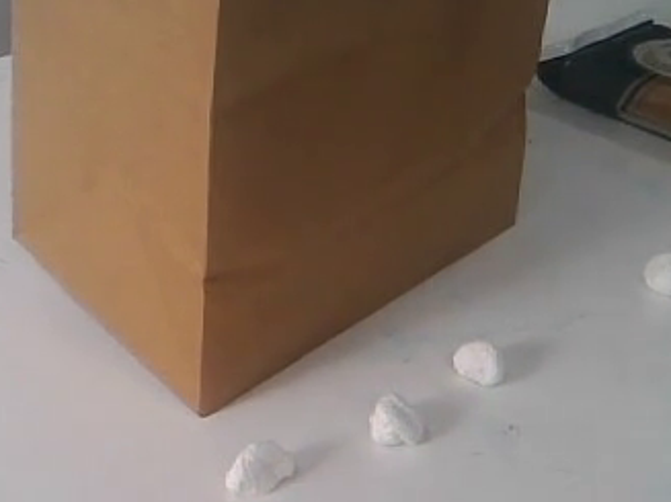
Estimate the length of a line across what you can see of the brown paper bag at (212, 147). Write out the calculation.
True size ≈ 23.3 cm
Edge pixels: (15, 147), (522, 147)
Apparent size = 522 - 15 = 507 px
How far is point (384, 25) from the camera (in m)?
0.35
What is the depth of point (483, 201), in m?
0.47
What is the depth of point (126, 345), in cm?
43.5
